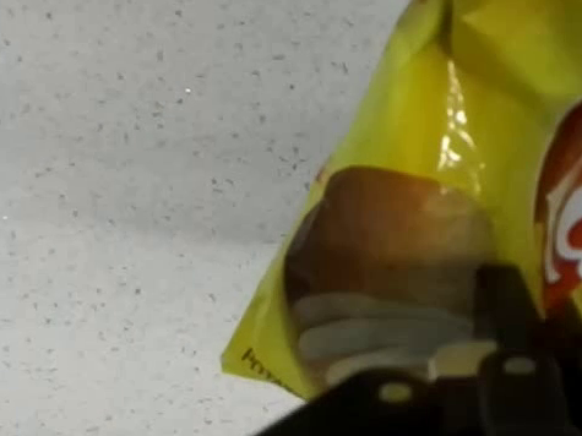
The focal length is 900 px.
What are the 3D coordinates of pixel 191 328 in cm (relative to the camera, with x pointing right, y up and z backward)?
(-4.1, -4.6, -37.4)

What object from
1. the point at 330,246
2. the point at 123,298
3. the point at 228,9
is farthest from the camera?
the point at 123,298

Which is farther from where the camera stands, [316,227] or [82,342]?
[82,342]

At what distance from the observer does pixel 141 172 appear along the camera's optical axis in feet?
1.084

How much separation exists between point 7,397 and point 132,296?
0.306 feet

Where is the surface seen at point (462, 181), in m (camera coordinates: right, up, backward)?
(0.030, 0.006, -0.158)

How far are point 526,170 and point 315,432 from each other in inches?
2.49

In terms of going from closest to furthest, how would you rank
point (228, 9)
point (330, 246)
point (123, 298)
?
point (330, 246)
point (228, 9)
point (123, 298)

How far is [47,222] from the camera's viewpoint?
350mm

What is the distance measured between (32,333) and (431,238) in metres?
0.270

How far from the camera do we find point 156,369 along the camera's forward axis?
391 mm

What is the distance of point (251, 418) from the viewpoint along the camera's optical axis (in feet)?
1.319

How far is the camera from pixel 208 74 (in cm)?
30.3

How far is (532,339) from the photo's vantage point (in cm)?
13.5

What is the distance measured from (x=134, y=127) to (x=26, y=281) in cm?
9.2

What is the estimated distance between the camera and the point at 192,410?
1.324 ft

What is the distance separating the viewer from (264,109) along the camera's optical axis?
12.13 inches

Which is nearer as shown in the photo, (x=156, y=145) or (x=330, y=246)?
(x=330, y=246)

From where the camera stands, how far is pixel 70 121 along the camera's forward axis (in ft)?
1.054

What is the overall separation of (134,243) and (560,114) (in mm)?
236

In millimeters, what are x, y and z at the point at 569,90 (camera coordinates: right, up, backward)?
(44, 20, -140)

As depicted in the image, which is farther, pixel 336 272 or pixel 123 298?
pixel 123 298
